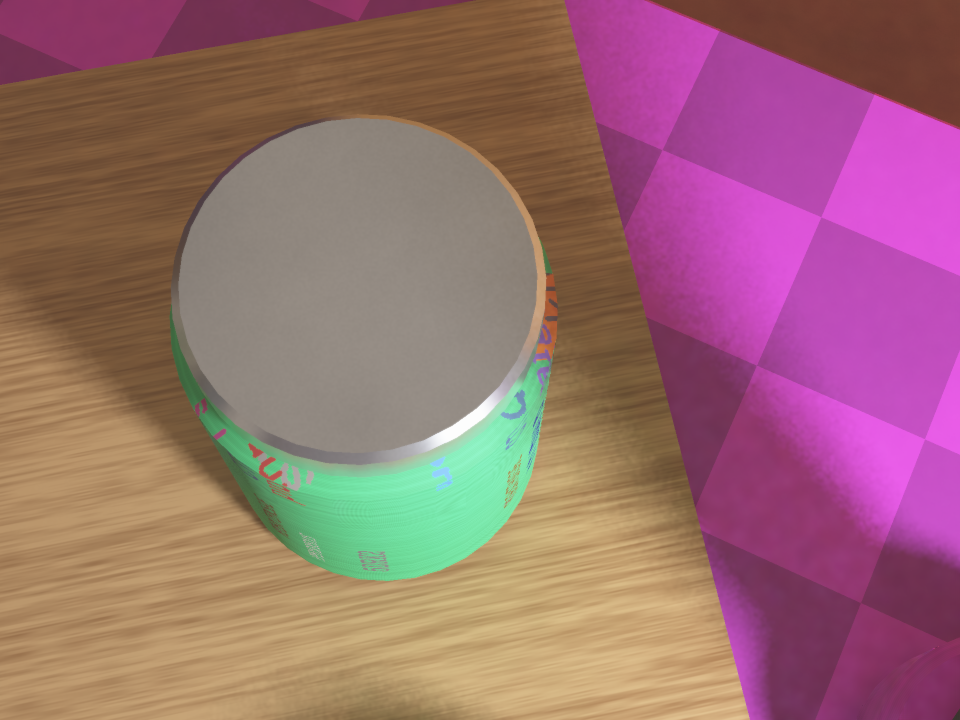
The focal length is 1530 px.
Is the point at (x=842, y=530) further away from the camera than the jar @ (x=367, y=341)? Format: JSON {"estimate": true}
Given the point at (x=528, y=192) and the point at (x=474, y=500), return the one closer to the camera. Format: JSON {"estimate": "point at (x=474, y=500)"}
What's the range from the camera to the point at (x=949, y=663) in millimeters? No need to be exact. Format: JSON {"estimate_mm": 396}
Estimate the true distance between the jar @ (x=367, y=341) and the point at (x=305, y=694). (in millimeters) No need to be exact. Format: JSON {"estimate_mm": 142}
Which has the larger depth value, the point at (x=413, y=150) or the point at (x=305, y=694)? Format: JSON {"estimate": "point at (x=305, y=694)"}
